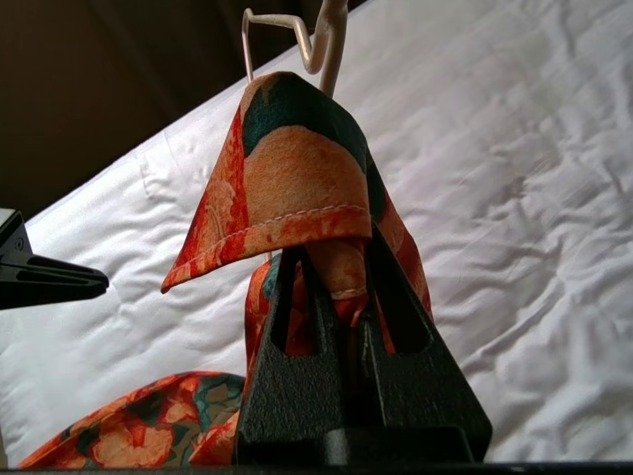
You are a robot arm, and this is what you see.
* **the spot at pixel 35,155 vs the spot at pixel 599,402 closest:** spot at pixel 599,402
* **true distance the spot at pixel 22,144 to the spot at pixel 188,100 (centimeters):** 63
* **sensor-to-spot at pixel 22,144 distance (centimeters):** 151
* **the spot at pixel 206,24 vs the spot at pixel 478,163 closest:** spot at pixel 478,163
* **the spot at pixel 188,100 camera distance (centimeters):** 169
